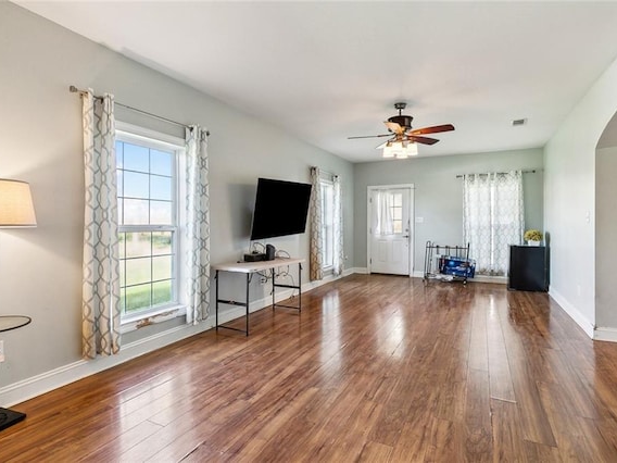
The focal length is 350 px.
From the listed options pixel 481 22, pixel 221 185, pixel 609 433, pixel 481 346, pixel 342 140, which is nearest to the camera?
pixel 609 433

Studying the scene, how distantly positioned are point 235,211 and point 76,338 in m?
2.21

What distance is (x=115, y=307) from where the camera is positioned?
2.92 m

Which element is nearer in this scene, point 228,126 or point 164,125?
point 164,125

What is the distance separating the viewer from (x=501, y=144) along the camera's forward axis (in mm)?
6340

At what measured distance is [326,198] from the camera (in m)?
7.18

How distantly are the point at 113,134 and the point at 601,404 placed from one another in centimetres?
411

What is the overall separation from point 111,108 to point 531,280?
6.62 metres

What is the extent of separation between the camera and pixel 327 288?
258 inches

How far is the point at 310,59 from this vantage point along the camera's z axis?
311 centimetres

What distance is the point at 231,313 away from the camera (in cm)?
445

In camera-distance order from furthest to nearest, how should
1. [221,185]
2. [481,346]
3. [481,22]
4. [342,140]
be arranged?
[342,140] → [221,185] → [481,346] → [481,22]

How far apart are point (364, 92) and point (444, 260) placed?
4345mm

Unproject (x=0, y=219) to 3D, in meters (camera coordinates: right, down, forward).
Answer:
(-1.74, -0.07, 2.03)

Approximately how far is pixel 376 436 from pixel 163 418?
1.32 meters

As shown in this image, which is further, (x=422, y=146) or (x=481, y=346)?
(x=422, y=146)

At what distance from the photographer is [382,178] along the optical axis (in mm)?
8132

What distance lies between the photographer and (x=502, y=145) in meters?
6.43

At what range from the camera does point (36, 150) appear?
2.55m

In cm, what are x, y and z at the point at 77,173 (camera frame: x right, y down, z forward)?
(-180, -45, 278)

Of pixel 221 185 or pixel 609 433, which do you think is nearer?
pixel 609 433

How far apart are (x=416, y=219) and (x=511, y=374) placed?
5.25 metres

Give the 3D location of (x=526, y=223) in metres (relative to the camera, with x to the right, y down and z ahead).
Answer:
(4.24, -0.16, 6.77)
